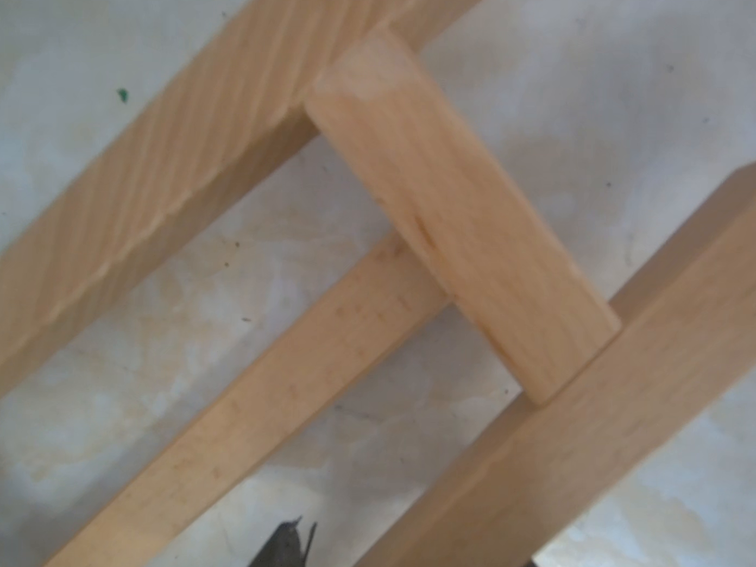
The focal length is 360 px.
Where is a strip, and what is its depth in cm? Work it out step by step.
Pixel: (461, 213)
Edge pixels: (341, 59), (580, 367)
Apparent size = √((580 - 341)² + (367 - 59)²) = 390 px
Real size ≈ 6.3 cm
Distance = focal length × real size / apparent size = 360 × 6.3 / 390 = 5.8 cm
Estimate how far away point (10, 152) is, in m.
0.103
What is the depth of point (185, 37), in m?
0.093
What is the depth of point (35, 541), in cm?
12.0
